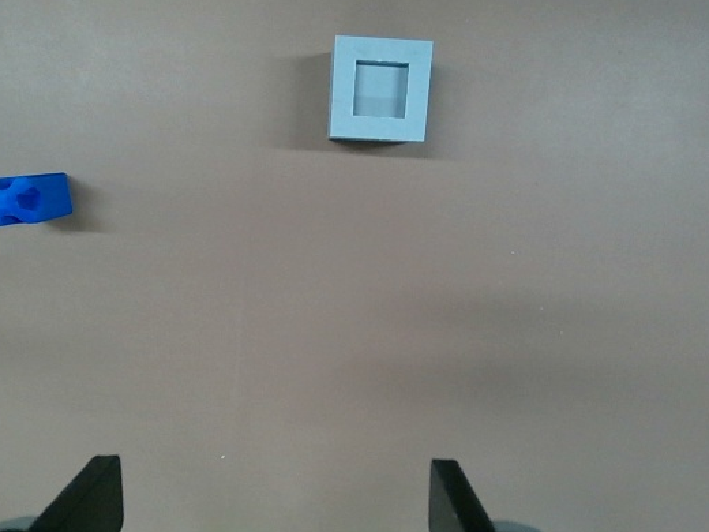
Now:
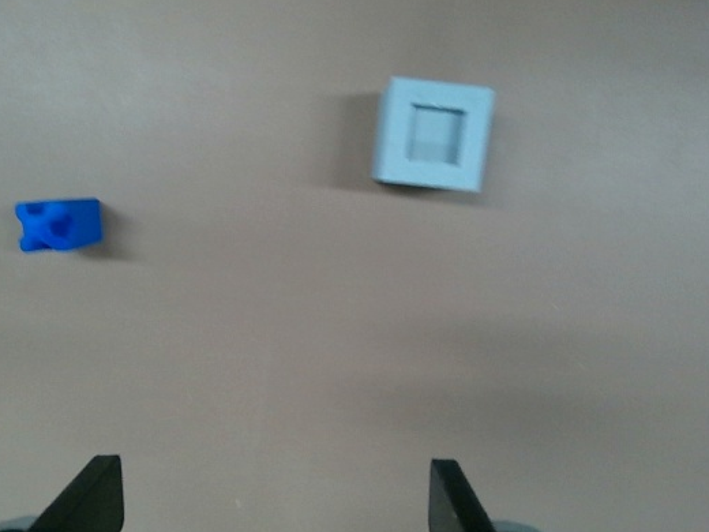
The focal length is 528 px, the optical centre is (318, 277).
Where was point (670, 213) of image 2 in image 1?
[617, 155]
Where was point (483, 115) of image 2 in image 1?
[425, 67]
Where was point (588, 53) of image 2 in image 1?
[529, 2]
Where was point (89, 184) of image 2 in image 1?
[54, 158]
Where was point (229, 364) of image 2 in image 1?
[203, 325]
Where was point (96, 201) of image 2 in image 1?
[62, 174]
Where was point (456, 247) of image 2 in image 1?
[412, 200]
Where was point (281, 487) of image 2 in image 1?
[261, 438]
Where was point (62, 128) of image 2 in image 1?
[24, 105]
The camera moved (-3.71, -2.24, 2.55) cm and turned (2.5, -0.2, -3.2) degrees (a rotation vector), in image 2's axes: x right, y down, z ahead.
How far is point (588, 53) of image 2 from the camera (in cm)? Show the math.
Match in image 1: (529, 2)
Lens distortion: small
Corrected for the turn = (529, 2) rotated by (-2.5, 0.2, 3.2) degrees = (541, 42)
Disparity in x = 541 - 588 = -47 px
Pixels from centre = 541 - 318 = 223 px
Depth = (focal length × move right - pixels from centre × move ahead) / disparity = (528 × (-3.71) - 223 × 2.55) / (-47) = (-1958.88 - 568.65) / (-47) = -2527.53 / (-47) = 53.8 cm
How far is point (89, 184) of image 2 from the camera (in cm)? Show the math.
Match in image 1: (54, 158)
Lens distortion: small
Corrected for the turn = (54, 158) rotated by (-2.5, 0.2, 3.2) degrees = (65, 168)
Disparity in x = 65 - 89 = -24 px
Pixels from centre = 65 - 318 = -253 px
Depth = (focal length × move right - pixels from centre × move ahead) / disparity = (528 × (-3.71) - (-253) × 2.55) / (-24) = (-1958.88 - (-645.15)) / (-24) = -1313.73 / (-24) = 54.7 cm
